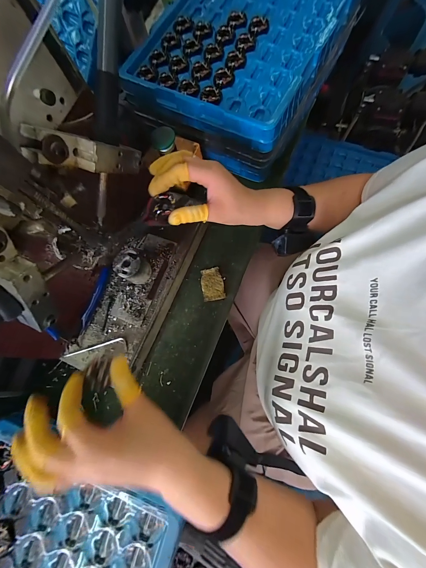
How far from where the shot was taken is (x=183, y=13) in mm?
415

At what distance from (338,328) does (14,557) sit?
44.7 centimetres

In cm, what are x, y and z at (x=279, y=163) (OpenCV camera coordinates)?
(11.9, -21.5, 44.2)

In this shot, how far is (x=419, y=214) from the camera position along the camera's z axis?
20.4cm

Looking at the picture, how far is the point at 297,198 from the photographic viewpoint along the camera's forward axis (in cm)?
34.1

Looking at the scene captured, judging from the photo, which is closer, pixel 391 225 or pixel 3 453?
pixel 391 225

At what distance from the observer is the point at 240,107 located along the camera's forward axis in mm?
369

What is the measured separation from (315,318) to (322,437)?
4.37 inches

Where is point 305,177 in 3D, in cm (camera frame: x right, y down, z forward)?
(26.8, -31.0, 71.5)

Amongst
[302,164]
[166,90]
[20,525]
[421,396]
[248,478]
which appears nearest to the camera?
[421,396]

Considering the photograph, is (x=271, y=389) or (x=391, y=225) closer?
(x=391, y=225)

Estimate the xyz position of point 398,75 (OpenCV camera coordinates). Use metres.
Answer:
(0.541, -0.608, 0.718)

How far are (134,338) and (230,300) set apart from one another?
0.154 metres

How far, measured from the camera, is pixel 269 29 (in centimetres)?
39.3

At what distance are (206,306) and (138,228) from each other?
0.510 ft

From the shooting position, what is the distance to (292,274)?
0.316 m

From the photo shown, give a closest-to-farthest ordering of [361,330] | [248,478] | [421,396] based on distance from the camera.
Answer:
[421,396] < [361,330] < [248,478]

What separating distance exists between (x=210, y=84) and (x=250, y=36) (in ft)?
0.356

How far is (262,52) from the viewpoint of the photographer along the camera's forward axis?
38.8 cm

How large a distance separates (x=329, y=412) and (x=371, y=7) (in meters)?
1.490

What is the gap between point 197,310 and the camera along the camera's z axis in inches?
15.46

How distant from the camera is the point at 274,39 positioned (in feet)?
1.291

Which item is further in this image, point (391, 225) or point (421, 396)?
point (391, 225)
